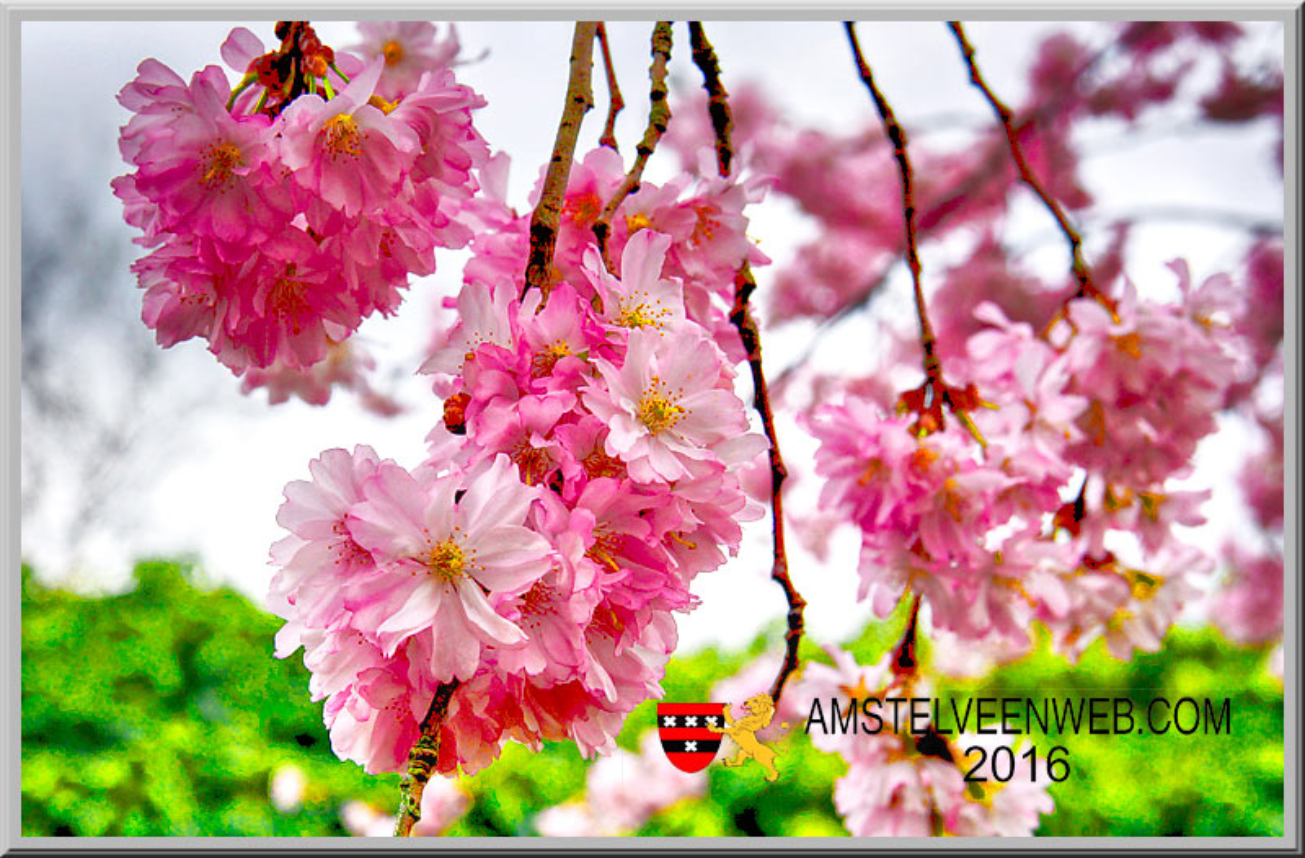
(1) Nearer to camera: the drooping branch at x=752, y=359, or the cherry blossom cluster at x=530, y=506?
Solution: the cherry blossom cluster
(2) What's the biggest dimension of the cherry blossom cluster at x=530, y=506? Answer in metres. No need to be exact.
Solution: approximately 0.12 m
